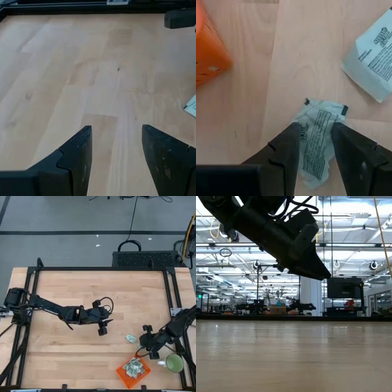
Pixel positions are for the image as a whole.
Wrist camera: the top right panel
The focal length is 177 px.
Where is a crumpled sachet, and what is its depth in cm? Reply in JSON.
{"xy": [315, 142], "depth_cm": 10.2}
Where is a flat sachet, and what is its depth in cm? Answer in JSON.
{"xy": [389, 50], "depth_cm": 10.3}
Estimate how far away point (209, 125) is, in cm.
11.2
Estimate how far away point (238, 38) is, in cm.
11.7
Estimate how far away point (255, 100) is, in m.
0.111
